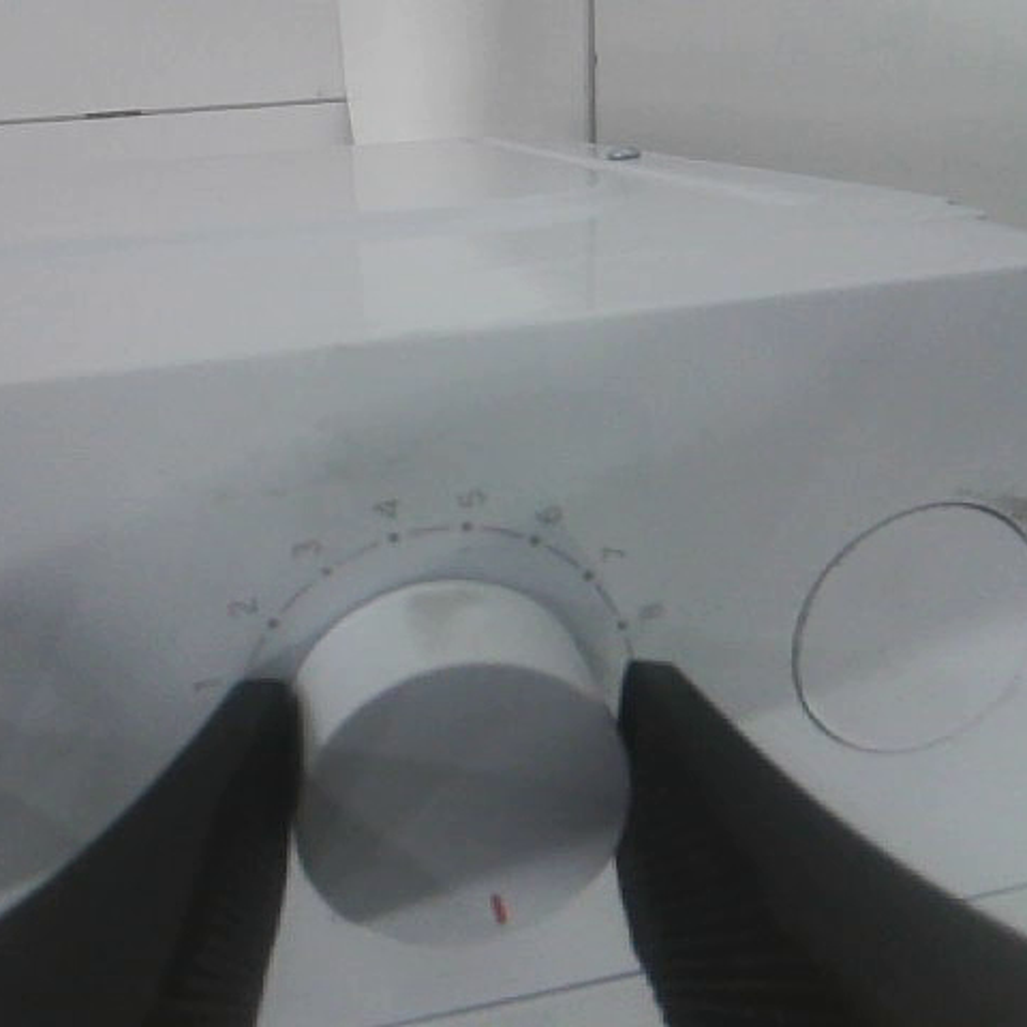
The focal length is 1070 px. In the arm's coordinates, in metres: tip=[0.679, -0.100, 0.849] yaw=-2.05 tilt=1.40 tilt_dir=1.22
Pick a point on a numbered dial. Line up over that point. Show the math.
Numbered dial: pixel (454, 803)
Spot straight below the gripper: (434, 753)
Offset right in the picture ≈ 0.012 m
Offset up in the picture ≈ 0.003 m
Picture right, in the arm's axes = (cos(yaw), sin(yaw)) = (cos(-2.05), sin(-2.05)) = (-0.461, -0.887)
Picture up, in the arm's axes = (-sin(yaw), cos(yaw)) = (0.887, -0.461)
Move = offset right · picture right + offset up · picture up = 0.012 · (-0.461, -0.887) + 0.003 · (0.887, -0.461) = (-0.003, -0.012) m
New position = tip + move = (0.679, -0.100) + (-0.003, -0.012) = (0.676, -0.112) m
Length of the move = √((-0.003)² + (-0.012)²) = 0.012 m
Lined up already (within 0.02 m)? 0.012 < 0.02, so yes
